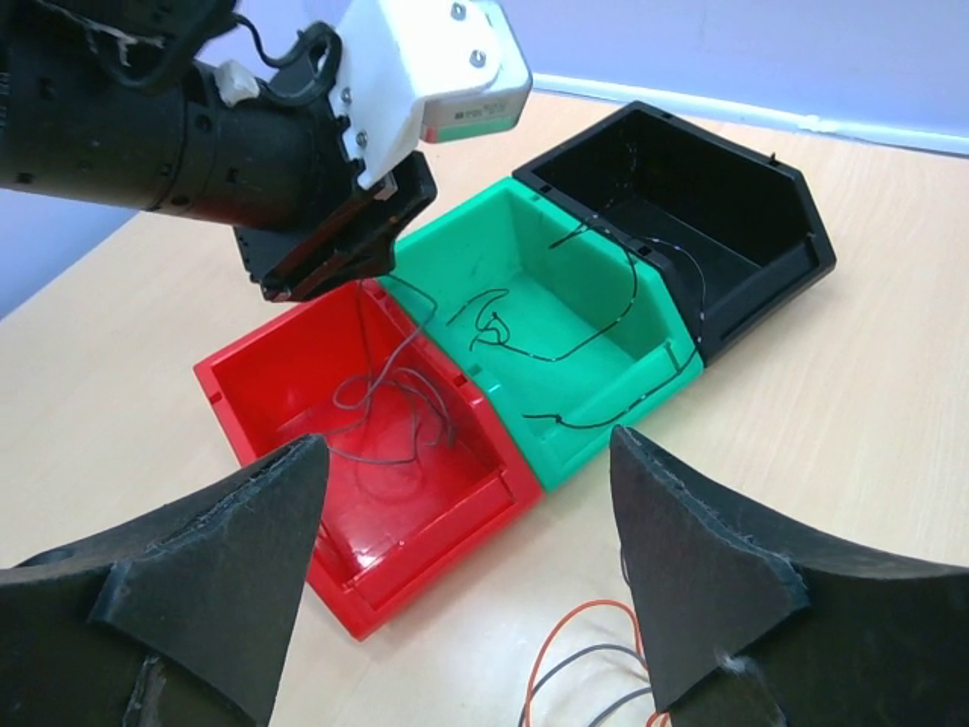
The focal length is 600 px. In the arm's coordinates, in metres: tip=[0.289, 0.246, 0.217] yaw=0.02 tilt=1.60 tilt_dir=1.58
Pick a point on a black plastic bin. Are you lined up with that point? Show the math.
Black plastic bin: at (724, 218)
Spot straight below the gripper: (554, 665)
Error right in the picture ≈ 0.147 m
Error up in the picture ≈ 0.270 m
Picture right, in the arm's axes = (cos(yaw), sin(yaw)) = (cos(0.02), sin(0.02)) = (1.000, 0.020)
Picture up, in the arm's axes = (-sin(yaw), cos(yaw)) = (-0.020, 1.000)
Move = error right · picture right + error up · picture up = 0.147 · (1.000, 0.020) + 0.270 · (-0.020, 1.000) = (0.142, 0.273) m
New position = tip + move = (0.289, 0.246) + (0.142, 0.273) = (0.431, 0.519) m
Length of the move = √(0.142² + 0.273²) = 0.308 m
Lined up (within 0.02 m)? 0.308 ≥ 0.02, so no
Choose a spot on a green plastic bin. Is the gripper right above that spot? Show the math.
Green plastic bin: at (577, 347)
Spot straight below the gripper: (554, 665)
Error right in the picture ≈ 0.034 m
Error up in the picture ≈ 0.192 m
Picture right, in the arm's axes = (cos(yaw), sin(yaw)) = (cos(0.02), sin(0.02)) = (1.000, 0.020)
Picture up, in the arm's axes = (-sin(yaw), cos(yaw)) = (-0.020, 1.000)
Move = error right · picture right + error up · picture up = 0.034 · (1.000, 0.020) + 0.192 · (-0.020, 1.000) = (0.030, 0.193) m
New position = tip + move = (0.289, 0.246) + (0.030, 0.193) = (0.319, 0.439) m
Length of the move = √(0.030² + 0.193²) = 0.195 m
Lined up (within 0.02 m)? 0.195 ≥ 0.02, so no
